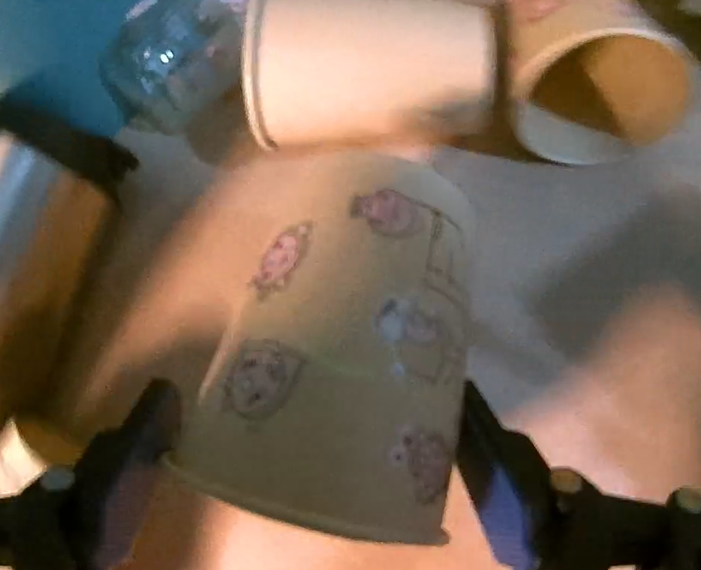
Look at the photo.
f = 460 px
How much is the distance from point (x=128, y=314) to point (x=49, y=420), in cm? Leave out the unit.
Answer:
6.0
If I'm looking through this camera, how far away is point (x=436, y=306), in cm? Leave out the unit.
Answer:
9.4
So how far is point (x=522, y=4) from point (x=436, y=306), in cm? Leave out the unit.
Answer:
12.8
Could you estimate how far point (x=49, y=420) is from the camera, in cm? Leave out the unit.
Answer:
16.0
how far is it point (x=61, y=141) to point (x=124, y=325)
Give it in cm. Leave out the unit.
Answer:
8.1
Please report the distance between the lens and point (x=128, y=314). Give it in cm. Leave out the unit.
Answer:
17.8
Quick one: depth of point (x=124, y=325), in cm? Leave out the unit.
Answer:
17.6
Okay, point (x=188, y=145) versus point (x=522, y=4): which one's closer to the camera?
Answer:
point (x=522, y=4)
